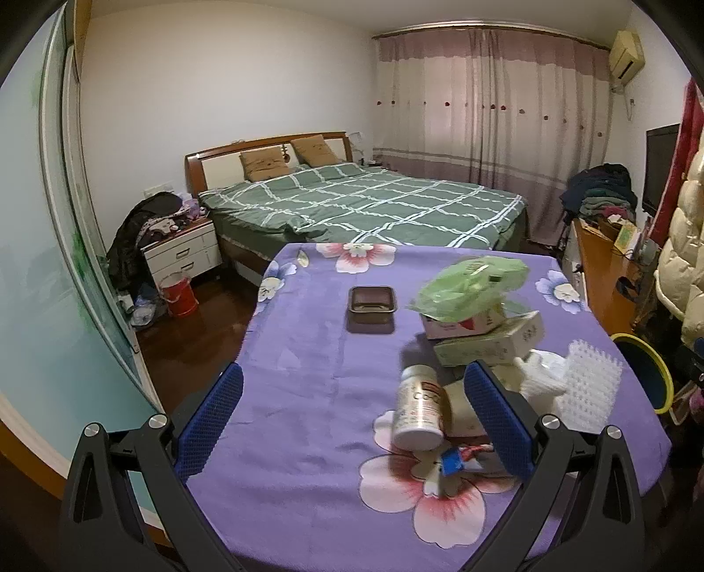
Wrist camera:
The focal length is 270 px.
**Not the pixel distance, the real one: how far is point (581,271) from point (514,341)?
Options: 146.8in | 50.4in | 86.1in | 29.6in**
50.4in

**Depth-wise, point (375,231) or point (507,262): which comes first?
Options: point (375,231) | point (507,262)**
point (507,262)

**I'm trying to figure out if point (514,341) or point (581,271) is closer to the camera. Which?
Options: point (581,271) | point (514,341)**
point (514,341)

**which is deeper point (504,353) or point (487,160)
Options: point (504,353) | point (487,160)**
point (487,160)

